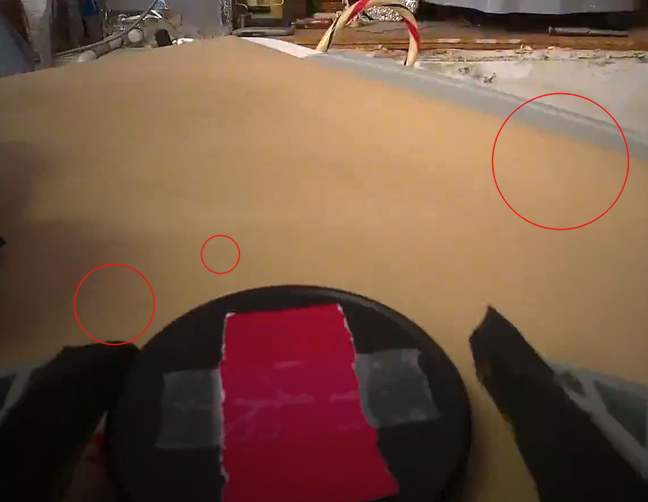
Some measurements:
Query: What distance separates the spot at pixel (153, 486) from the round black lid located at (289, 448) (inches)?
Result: 0.9 inches
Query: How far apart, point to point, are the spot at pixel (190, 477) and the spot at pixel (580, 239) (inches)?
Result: 5.5 inches
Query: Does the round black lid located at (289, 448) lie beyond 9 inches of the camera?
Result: No
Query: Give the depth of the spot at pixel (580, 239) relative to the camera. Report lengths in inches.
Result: 6.9 inches
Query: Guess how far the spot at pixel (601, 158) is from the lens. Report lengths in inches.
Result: 8.8 inches
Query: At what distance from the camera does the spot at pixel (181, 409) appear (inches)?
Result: 3.8 inches
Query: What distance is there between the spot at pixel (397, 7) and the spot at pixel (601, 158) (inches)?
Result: 39.6 inches
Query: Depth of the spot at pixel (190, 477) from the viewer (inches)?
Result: 3.6 inches
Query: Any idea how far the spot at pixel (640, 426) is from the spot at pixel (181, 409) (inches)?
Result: 2.9 inches
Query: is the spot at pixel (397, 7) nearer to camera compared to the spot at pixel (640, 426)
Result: No
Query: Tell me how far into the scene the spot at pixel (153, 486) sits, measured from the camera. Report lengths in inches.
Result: 3.5 inches
